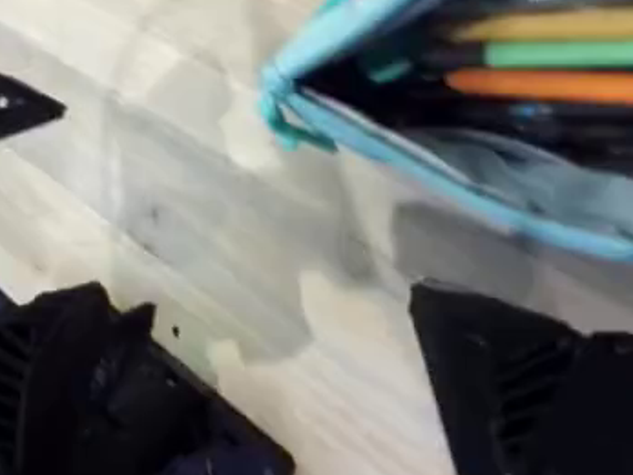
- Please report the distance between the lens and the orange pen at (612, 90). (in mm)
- I'd say 244 mm.
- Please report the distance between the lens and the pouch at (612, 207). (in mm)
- I'd say 227 mm.
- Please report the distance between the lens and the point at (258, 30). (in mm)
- I'd say 376 mm.
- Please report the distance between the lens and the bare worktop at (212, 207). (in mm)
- I'd say 417 mm.
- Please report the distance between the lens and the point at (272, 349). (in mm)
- I'd say 412 mm.
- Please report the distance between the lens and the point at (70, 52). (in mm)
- I'd say 464 mm.
